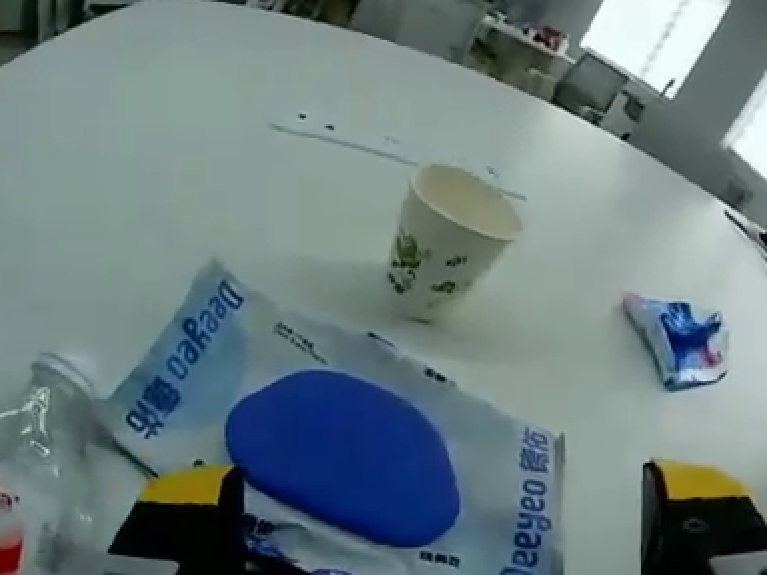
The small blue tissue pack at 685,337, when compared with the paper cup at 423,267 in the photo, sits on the right.
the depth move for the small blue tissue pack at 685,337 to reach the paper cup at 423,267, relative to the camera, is closer
